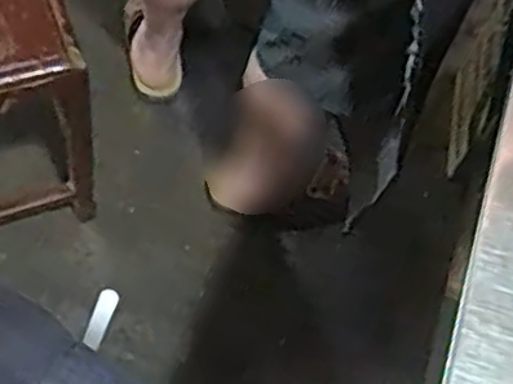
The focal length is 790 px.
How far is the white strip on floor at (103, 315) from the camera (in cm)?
48.5
